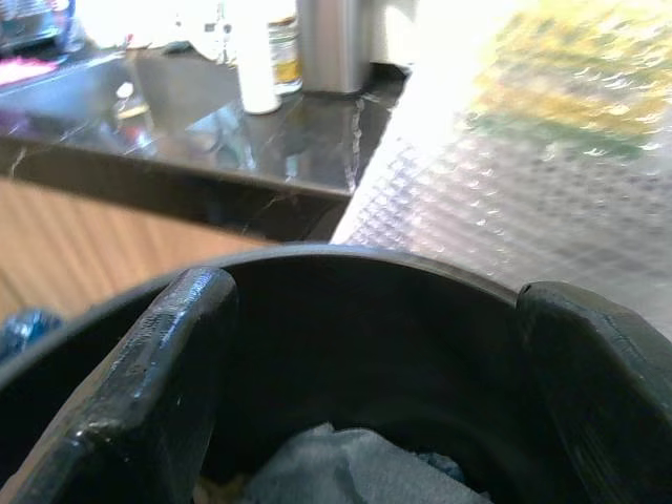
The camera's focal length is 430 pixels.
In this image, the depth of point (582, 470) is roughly 7.5 cm.
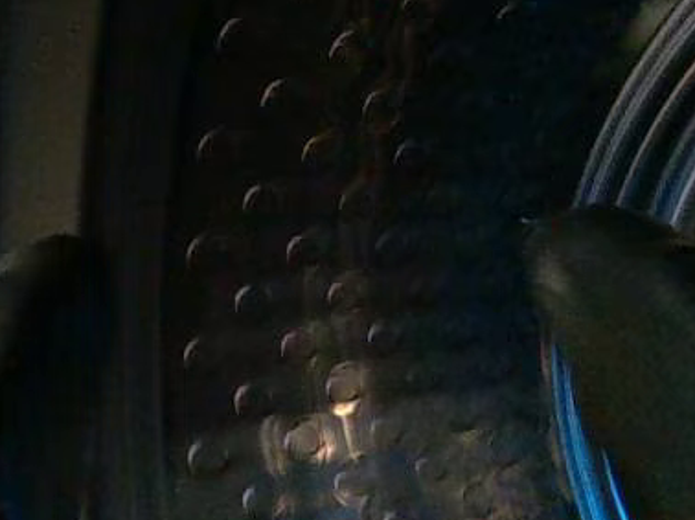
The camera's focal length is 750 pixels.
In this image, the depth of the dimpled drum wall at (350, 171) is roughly 40.0 cm.
